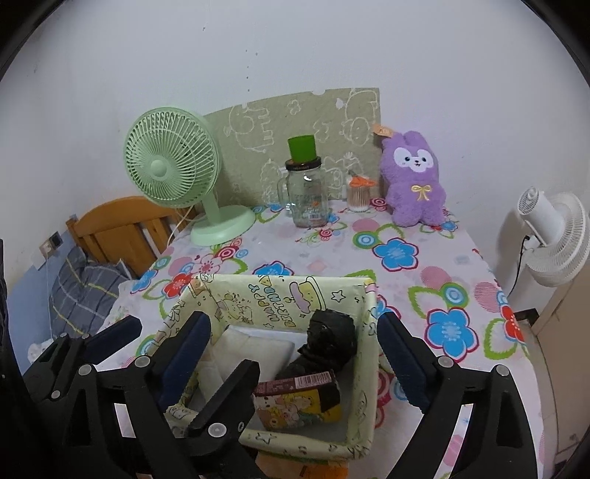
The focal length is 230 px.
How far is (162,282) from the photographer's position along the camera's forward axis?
1.357ft

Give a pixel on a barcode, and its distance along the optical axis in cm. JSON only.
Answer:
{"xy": [313, 379], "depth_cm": 17.0}

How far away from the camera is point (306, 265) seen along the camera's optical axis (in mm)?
385

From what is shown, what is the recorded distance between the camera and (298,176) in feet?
1.36

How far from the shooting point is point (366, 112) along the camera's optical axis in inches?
17.04

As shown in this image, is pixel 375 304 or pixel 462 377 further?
pixel 375 304

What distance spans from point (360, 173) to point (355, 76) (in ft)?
0.81

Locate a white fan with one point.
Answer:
(553, 236)

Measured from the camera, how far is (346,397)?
190mm

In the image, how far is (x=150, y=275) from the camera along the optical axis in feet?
1.44

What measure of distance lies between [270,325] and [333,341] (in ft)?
0.30

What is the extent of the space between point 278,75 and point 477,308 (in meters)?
0.60

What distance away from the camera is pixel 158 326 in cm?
31.7

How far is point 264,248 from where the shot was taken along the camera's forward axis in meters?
0.45

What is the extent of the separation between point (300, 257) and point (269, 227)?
0.14m

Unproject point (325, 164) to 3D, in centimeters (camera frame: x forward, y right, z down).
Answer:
(52.9, 8.1, -21.9)

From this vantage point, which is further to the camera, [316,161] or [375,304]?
[316,161]

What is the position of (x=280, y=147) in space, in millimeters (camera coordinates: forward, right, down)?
(521, -31, -261)

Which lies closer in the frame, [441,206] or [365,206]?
[441,206]
